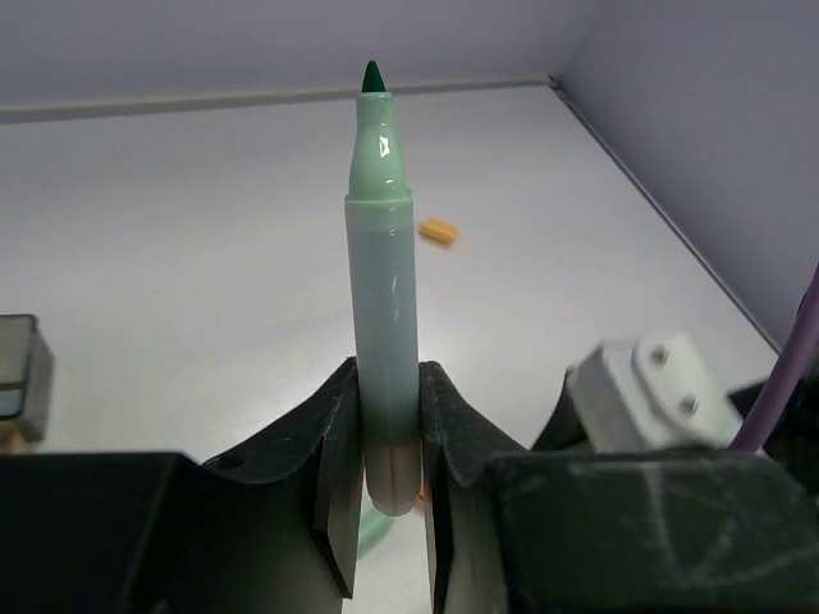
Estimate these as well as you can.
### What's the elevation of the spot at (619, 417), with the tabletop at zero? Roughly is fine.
30 centimeters

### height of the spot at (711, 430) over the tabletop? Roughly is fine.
32 centimeters

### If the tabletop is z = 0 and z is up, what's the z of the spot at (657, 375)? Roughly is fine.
31 centimeters

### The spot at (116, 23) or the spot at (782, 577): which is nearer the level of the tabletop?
The spot at (116, 23)

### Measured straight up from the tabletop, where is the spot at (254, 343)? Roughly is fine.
0 centimeters

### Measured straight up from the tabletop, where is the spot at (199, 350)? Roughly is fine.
0 centimeters

